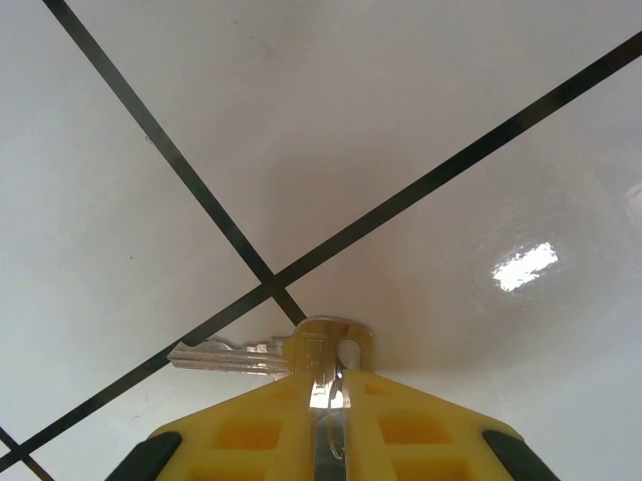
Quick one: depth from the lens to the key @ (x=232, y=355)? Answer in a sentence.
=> In camera coordinates, the key @ (x=232, y=355) has a depth of 103 millimetres.
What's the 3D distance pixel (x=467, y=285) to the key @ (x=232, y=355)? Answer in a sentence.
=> The key @ (x=232, y=355) lies at a distance from pixel (x=467, y=285) of about 62 millimetres.
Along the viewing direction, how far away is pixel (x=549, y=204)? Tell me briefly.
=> Pixel (x=549, y=204) appears at a camera distance of 85 millimetres.
